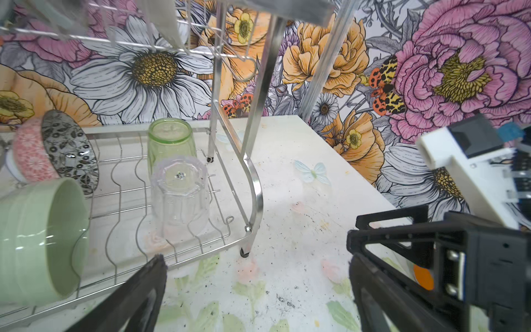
Only counting the approach direction, the pale green ceramic bowl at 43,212 is forward of the fingertip plane by 6.5 cm.
The left/right displacement of the dish rack at 119,204 relative to the tool tip is 24.8 cm to the left.
The arm's lateral step to align the jaws with the pale green ceramic bowl is 18.4 cm to the left.
Along the tool axis, the dish rack at 119,204 sits beyond the tool tip by 20.8 cm.
